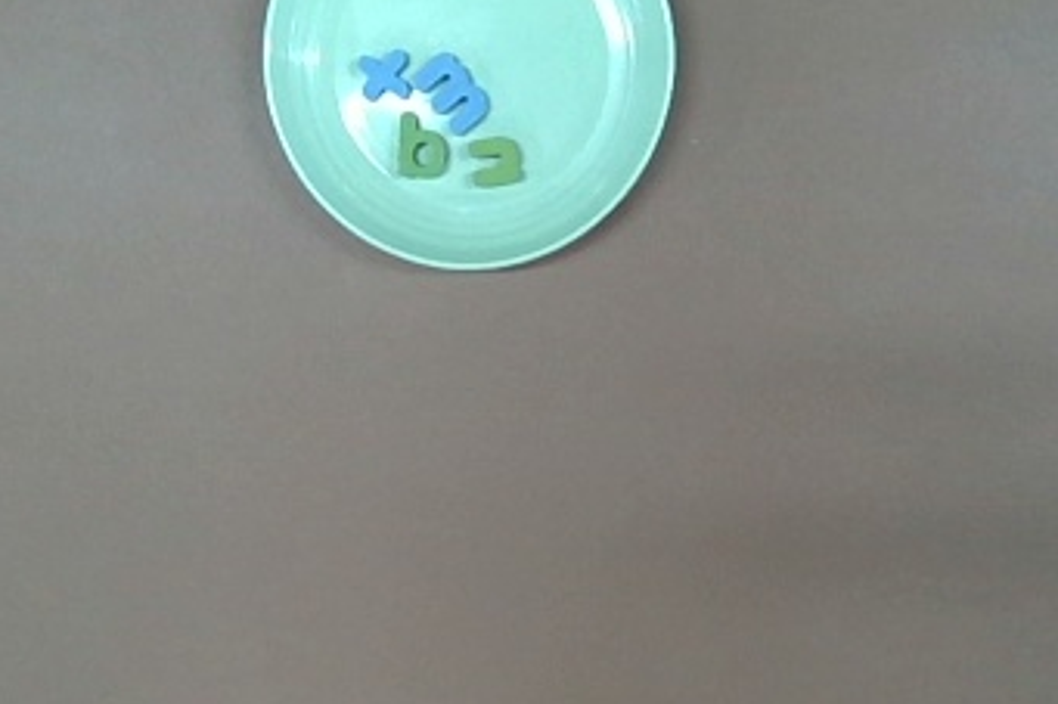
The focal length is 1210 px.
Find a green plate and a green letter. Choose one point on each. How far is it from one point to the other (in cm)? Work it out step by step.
Green plate: pixel (470, 20), depth ~ 59.8 cm
Green letter: pixel (423, 150), depth ~ 60.7 cm
Difference across the image ~ 6.7 cm
Depth difference = 60.7 - 59.8 = 0.9 cm
Straight-line distance = sqrt(difference across the image**2 + depth difference**2) = sqrt(6.7**2 + 0.9**2) = 6.8 cm
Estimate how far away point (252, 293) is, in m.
0.629
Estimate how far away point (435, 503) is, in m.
0.647
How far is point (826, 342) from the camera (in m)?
0.627
